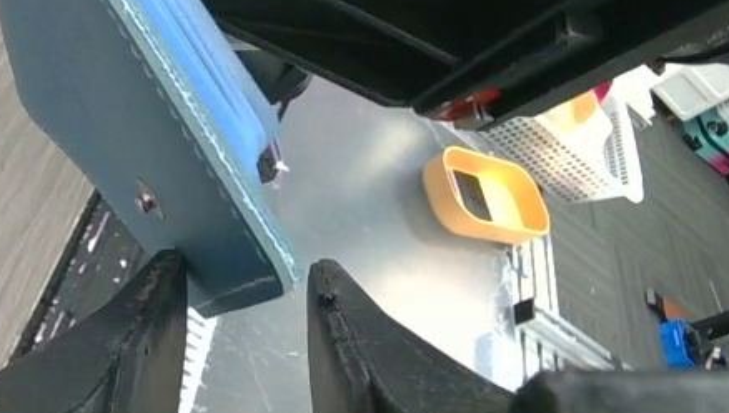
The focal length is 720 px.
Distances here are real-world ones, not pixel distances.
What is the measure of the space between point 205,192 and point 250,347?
0.49m

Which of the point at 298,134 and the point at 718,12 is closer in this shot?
the point at 718,12

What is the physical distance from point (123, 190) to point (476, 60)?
8.3 cm

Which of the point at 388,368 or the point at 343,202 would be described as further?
the point at 343,202

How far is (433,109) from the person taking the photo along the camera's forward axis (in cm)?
18.1

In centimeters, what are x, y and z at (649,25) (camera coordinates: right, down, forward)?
(5.5, -3.6, 14.9)

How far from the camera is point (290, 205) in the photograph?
0.71 meters

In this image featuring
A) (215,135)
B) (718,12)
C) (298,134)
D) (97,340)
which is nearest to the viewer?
(97,340)

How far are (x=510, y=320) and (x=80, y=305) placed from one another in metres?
0.54

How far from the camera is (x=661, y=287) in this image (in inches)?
139.76

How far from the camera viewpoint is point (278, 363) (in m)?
0.61

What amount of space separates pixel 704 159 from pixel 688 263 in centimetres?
131.1

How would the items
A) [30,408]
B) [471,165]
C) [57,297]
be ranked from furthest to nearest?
[471,165], [57,297], [30,408]

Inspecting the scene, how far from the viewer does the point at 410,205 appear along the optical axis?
86.0 centimetres

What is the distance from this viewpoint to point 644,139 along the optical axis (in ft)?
14.51

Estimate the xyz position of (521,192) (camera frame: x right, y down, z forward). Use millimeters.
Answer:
(200, -20, 981)

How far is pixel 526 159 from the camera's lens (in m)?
1.05

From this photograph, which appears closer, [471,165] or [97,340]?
[97,340]

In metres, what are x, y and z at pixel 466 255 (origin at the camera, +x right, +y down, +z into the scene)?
(0.118, 0.058, 0.891)

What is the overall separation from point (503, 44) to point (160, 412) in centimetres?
10.5

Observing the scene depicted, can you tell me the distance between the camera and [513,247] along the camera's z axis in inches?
38.37

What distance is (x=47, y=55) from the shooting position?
4.75 inches

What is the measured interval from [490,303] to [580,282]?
7.351 ft
